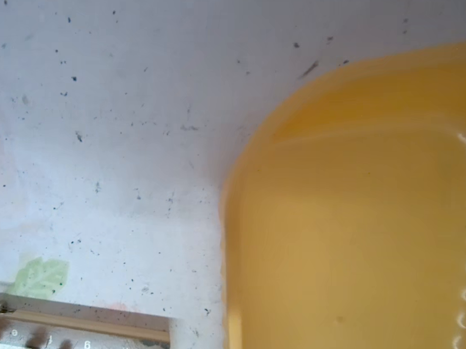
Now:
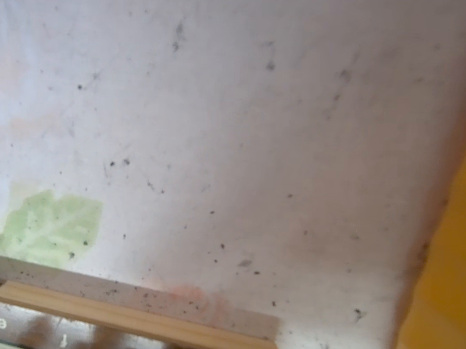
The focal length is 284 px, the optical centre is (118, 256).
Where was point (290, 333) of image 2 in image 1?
[176, 326]
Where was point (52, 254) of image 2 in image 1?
[42, 291]
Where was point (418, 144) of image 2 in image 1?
[208, 227]
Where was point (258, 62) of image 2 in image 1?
[133, 196]
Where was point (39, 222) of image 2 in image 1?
[35, 274]
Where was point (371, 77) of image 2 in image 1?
[181, 201]
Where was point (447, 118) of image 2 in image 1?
[215, 216]
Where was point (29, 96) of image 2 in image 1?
[30, 213]
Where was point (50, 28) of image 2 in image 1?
[39, 184]
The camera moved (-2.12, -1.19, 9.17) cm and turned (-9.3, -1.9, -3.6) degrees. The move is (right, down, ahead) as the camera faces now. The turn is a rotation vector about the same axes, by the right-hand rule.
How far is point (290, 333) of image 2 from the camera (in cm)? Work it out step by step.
Match in image 1: (176, 326)
Lens distortion: small, but non-square pixels can throw off triangulation
Depth by eye: about 10.9 cm
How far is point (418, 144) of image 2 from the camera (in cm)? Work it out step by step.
Match in image 1: (208, 227)
Lens distortion: small, but non-square pixels can throw off triangulation
Depth by eye: about 8.1 cm
